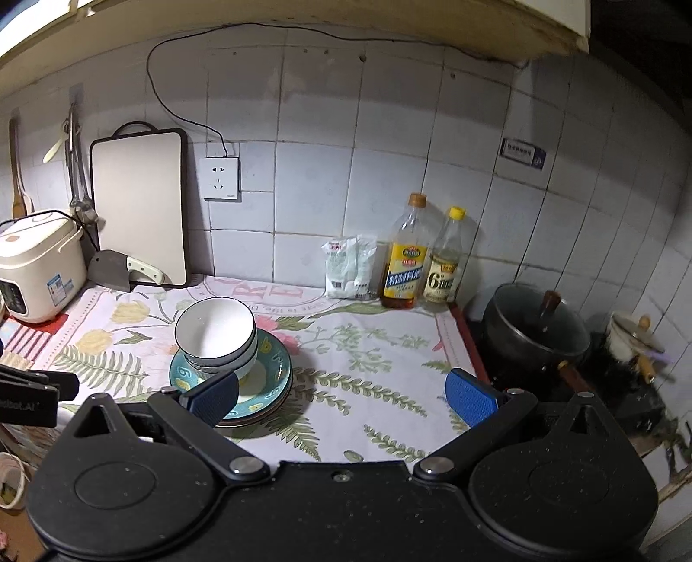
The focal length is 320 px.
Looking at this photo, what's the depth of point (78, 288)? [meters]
0.607 meters
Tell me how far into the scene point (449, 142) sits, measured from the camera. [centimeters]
55.8 centimeters
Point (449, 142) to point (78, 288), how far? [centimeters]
91.8 centimeters
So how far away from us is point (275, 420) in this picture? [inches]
18.6 inches
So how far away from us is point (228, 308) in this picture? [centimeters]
47.0 centimeters
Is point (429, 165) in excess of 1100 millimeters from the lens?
no
